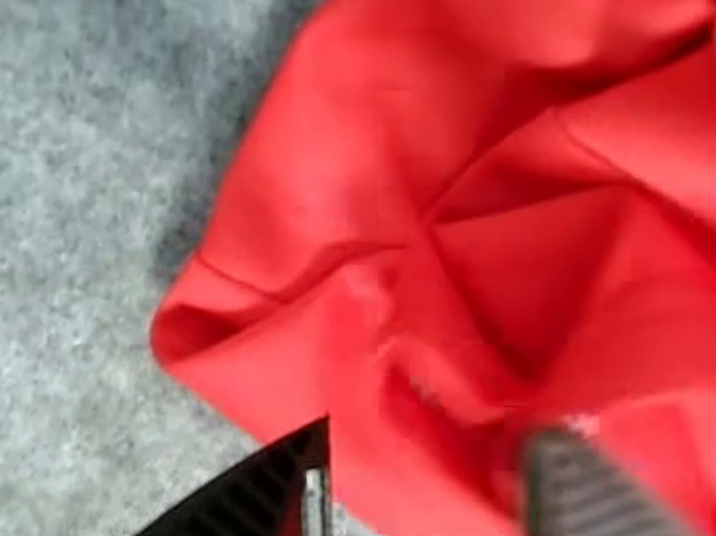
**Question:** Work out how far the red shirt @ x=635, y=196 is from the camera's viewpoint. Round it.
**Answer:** ~13 centimeters.

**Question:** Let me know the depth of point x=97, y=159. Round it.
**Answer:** ~14 centimeters.

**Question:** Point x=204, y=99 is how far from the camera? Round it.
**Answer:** ~13 centimeters.

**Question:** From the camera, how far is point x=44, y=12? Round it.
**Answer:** ~13 centimeters.

